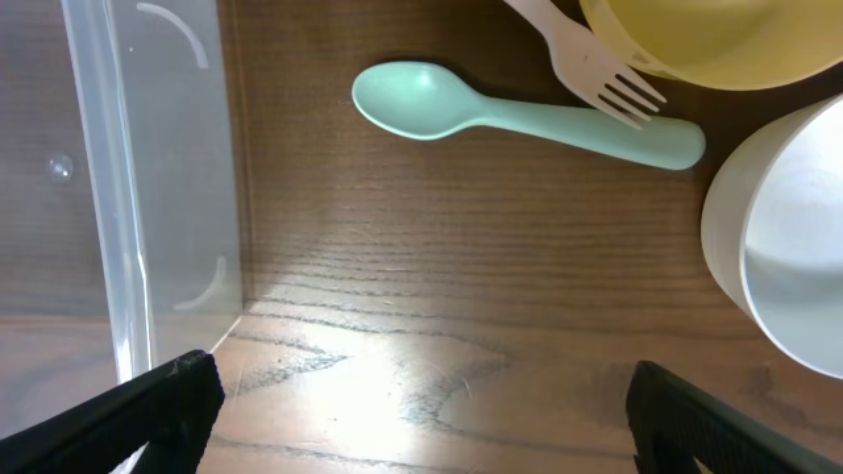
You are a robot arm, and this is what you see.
Input: If a grasp were aimed at the exact centre of this view, on which side of the white bowl at (773, 199) would the gripper close, left or right?
(a) right (b) left
Output: (b)
Input: If crop_x is updated from the pale green spoon at (414, 98)'s center x to the fork at (589, 70)'s center x, does the crop move toward the left or right?
(a) left (b) right
Output: (b)
Input: Suppose the picture is spun 180°: on which side of the pale green spoon at (414, 98) does the fork at (589, 70) land, right or left?
(a) left (b) right
Output: (a)
Input: For a narrow frame that holds only half the photo, left or right, which half should go in so the part of the white bowl at (773, 199) is included?
(a) left (b) right
Output: (b)
